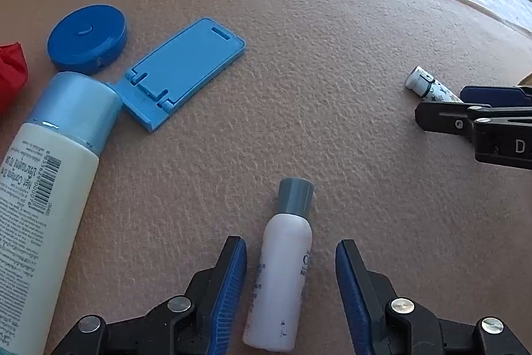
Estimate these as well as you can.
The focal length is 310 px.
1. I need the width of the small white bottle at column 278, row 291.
~20 mm
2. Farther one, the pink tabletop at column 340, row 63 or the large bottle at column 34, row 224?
The pink tabletop
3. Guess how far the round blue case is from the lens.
~133 mm
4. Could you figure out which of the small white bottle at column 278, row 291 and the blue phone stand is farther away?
The blue phone stand
